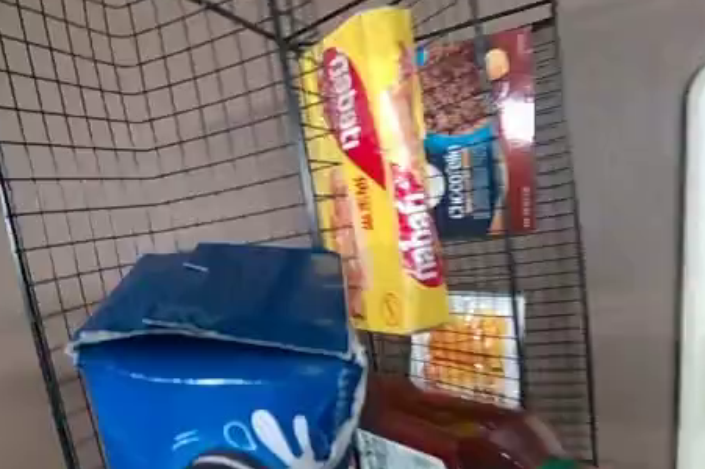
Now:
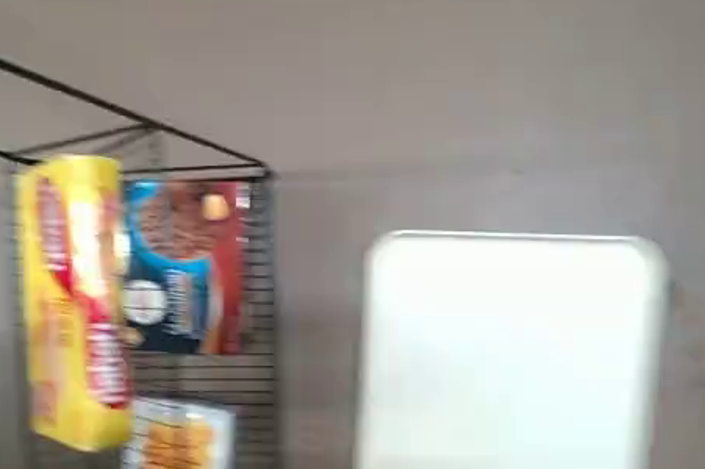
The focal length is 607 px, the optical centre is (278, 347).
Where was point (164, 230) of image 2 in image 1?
[439, 103]
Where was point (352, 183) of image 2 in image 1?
[664, 4]
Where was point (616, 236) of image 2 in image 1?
out of view
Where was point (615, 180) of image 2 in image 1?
out of view
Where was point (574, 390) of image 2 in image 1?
out of view
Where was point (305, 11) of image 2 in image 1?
out of view
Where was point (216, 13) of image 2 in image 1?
out of view
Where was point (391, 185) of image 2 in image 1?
out of view
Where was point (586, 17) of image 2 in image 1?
out of view
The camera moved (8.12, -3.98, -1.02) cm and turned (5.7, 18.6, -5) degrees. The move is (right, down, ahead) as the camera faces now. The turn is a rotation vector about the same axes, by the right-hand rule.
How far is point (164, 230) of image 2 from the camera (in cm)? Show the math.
Same point in image 1: (439, 103)
Lens distortion: small
Corrected for the turn = (439, 103) rotated by (-5.7, -18.6, 5) degrees = (253, 184)
Parallax in x = 253 - 164 = 89 px
Pixels from centre = 253 - 278 = -25 px
Depth = (focal length · move right - pixels from centre · move ahead) / parallax = (607 · 8.12 - (-25) · (-1.02)) / 89 = (4928.84 - 25.5) / 89 = 4903.34 / 89 = 55.1 cm
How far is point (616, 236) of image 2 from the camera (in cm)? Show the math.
Same point in image 1: out of view, so can't triangulate
Depth by eye ≈ 54.4 cm
